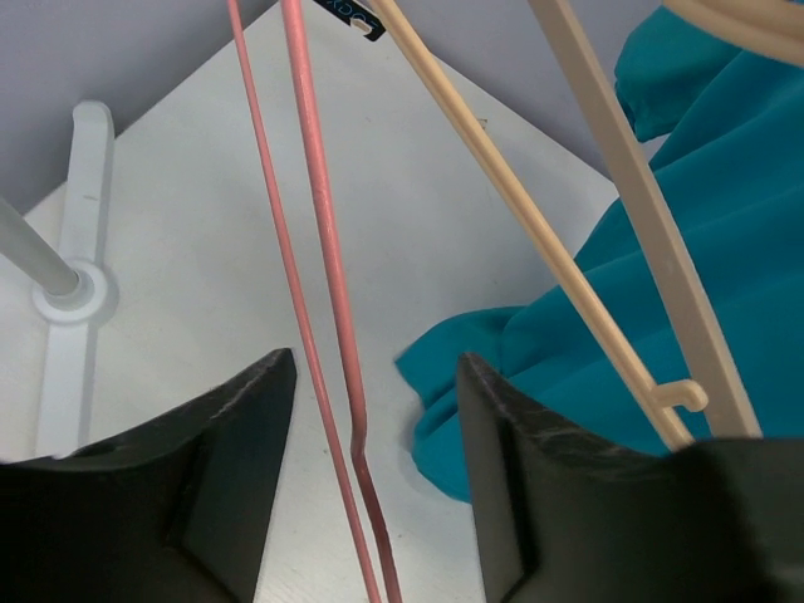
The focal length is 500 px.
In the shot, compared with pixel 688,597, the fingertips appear higher.
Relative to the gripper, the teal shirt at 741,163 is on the right.
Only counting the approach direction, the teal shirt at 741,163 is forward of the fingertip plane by 151 mm.
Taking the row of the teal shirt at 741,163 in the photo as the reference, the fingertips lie below it.
